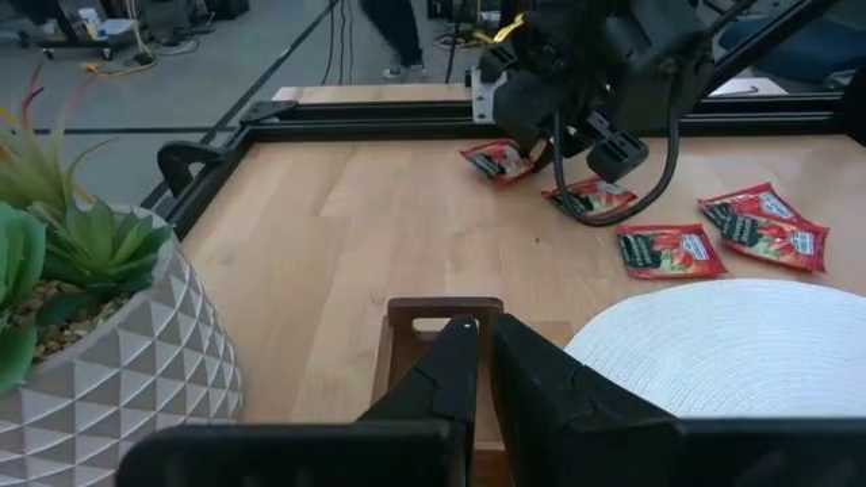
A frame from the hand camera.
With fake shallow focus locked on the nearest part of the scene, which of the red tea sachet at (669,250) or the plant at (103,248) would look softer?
the red tea sachet
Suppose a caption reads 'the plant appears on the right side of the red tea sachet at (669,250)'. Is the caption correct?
no
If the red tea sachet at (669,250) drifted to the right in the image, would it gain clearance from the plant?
yes
